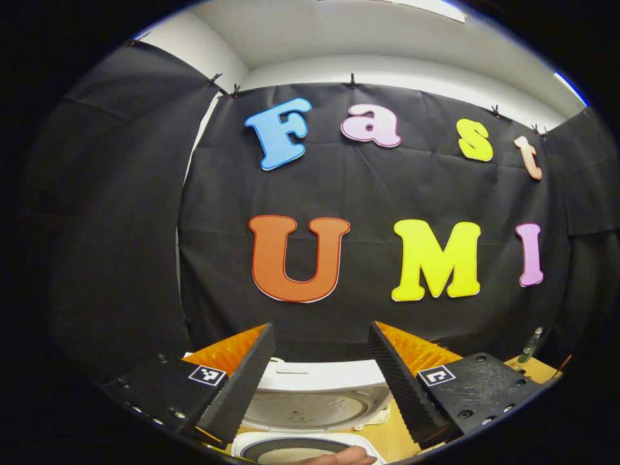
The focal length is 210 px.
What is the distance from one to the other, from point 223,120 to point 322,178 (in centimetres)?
54.5

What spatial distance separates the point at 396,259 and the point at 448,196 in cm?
30.6

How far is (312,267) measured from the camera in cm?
60.5

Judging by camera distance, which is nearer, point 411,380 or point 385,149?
point 411,380

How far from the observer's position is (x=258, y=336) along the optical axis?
123 mm

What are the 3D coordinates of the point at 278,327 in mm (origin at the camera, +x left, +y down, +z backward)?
(104, 331, -574)

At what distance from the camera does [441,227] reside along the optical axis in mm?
561

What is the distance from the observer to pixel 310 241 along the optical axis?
2.025 ft

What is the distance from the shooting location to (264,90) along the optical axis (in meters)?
0.703

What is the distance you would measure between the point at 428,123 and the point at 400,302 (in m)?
0.759

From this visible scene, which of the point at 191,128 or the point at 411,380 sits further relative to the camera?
the point at 191,128

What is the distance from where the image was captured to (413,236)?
22.56 inches

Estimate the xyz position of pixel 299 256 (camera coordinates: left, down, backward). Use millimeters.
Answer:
(31, 80, -614)

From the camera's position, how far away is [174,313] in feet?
1.769

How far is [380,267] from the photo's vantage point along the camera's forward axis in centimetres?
57.8

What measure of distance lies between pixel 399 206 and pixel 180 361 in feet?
2.143

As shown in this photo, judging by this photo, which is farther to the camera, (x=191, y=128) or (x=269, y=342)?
(x=191, y=128)
